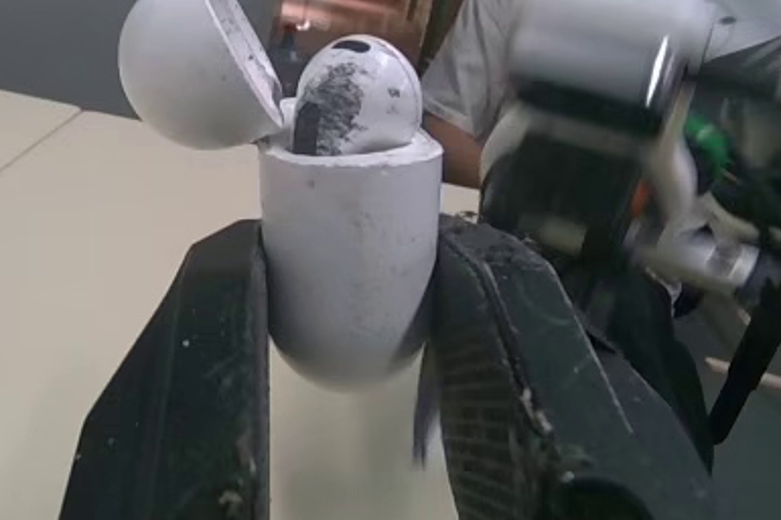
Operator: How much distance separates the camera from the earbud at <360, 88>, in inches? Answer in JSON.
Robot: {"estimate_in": 3.3}
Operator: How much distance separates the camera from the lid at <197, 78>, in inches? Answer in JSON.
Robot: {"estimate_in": 3.2}
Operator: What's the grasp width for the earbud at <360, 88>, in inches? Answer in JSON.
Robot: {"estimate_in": 0.5}
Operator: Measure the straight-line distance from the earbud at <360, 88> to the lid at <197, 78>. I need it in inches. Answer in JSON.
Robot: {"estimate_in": 0.7}
